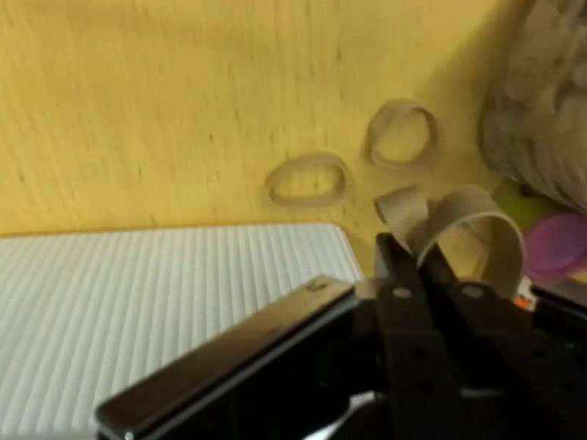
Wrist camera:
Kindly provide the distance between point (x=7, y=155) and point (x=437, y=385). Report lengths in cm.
~28.5 centimetres
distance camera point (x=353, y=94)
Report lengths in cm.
Roughly 29.9 centimetres.
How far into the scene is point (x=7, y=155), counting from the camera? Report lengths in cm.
Roughly 30.2 centimetres from the viewpoint.
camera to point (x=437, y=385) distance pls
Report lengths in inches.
About 3.4 inches.
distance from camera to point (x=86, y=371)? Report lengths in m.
Around 0.239 metres.
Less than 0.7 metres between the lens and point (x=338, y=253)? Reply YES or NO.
YES
